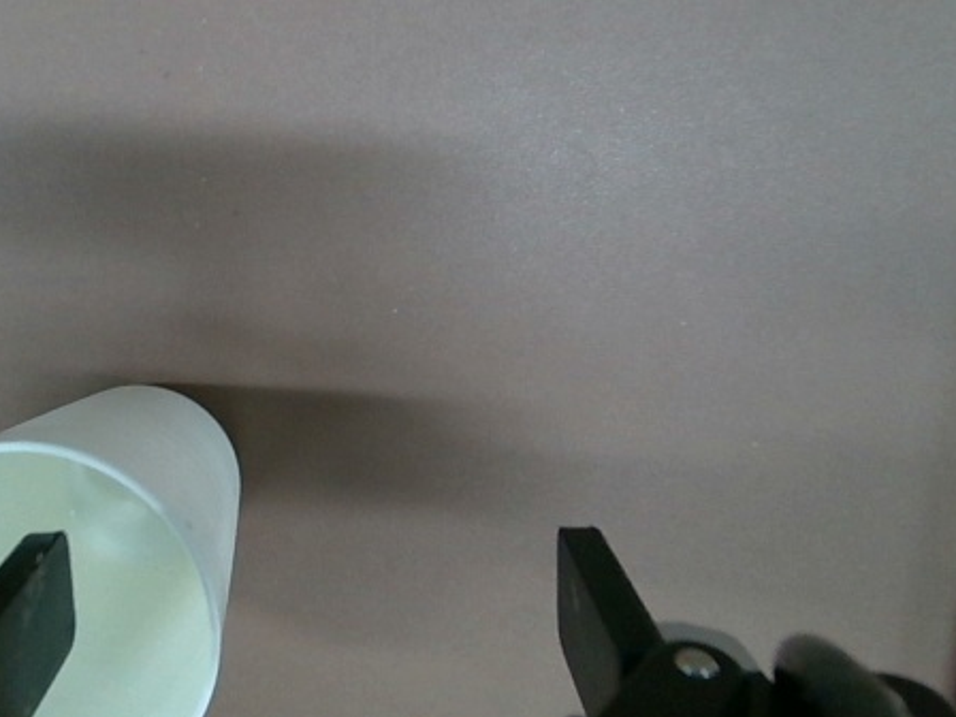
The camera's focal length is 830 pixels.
How far ahead of the fingertips is the cup seen at [120, 549], measured along the gripper's pointing direction? (in cm) Roughly is fine.
Answer:
approx. 7 centimetres
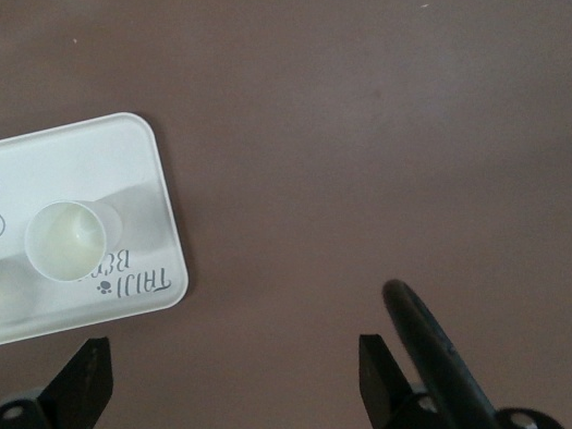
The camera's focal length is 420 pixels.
How far ahead of the fingertips is the tray seen at [134, 158], measured along the gripper's pointing direction? (in cm) Roughly is fine.
Answer:
approx. 31 centimetres
